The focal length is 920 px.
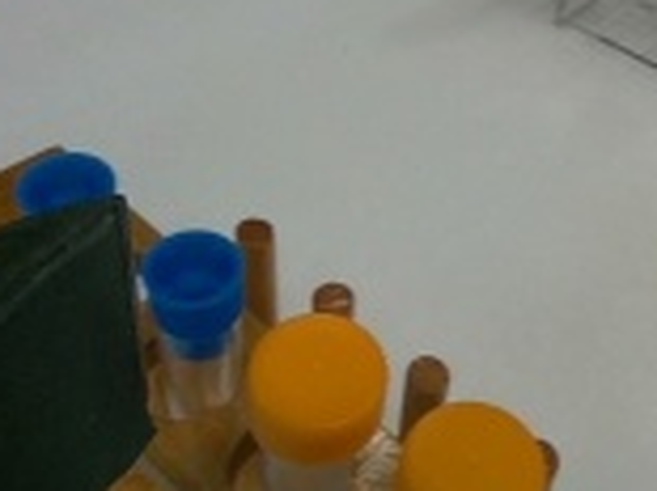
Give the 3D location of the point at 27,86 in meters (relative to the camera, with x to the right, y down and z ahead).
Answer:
(-0.115, -0.063, 0.386)

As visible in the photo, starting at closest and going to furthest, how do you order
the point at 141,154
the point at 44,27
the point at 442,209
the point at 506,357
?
1. the point at 506,357
2. the point at 442,209
3. the point at 141,154
4. the point at 44,27

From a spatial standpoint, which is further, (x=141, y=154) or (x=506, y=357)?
(x=141, y=154)

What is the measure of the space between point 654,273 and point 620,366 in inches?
1.73

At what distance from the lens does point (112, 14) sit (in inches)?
16.50

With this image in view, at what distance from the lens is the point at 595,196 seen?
33.8 cm

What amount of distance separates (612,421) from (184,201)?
167 millimetres

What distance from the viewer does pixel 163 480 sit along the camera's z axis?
0.18 meters

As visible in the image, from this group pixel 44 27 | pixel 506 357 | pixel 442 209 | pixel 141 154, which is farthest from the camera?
pixel 44 27

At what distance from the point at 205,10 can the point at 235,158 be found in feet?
0.33

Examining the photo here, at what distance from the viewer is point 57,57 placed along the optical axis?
399mm

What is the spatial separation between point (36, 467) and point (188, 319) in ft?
0.26

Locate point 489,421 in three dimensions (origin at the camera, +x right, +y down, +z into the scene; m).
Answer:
(0.024, 0.025, 0.133)

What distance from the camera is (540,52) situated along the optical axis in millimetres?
399

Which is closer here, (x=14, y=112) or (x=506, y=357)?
(x=506, y=357)

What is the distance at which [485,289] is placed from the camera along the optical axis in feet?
1.02

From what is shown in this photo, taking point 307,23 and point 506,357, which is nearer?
point 506,357

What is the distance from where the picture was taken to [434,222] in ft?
1.09

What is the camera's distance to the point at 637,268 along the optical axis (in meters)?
0.31

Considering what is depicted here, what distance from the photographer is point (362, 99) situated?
0.38m

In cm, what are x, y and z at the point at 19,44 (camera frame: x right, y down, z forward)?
(-12.5, -8.4, 40.5)

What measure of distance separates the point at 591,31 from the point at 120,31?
20.6 centimetres

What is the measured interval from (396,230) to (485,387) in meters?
0.07
